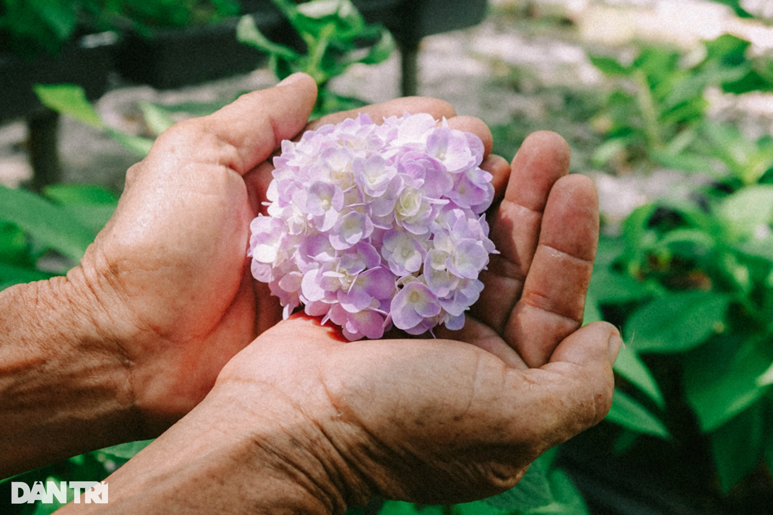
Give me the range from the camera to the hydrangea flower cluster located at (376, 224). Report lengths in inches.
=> That's 14.2 in.
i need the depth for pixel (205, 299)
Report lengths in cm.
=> The camera is 37.8 cm from pixel (205, 299).
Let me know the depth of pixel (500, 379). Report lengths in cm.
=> Estimated at 33.6 cm.
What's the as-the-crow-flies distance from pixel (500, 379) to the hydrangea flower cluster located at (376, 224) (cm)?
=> Estimated: 7.9 cm.
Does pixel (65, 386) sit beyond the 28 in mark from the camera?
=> No.
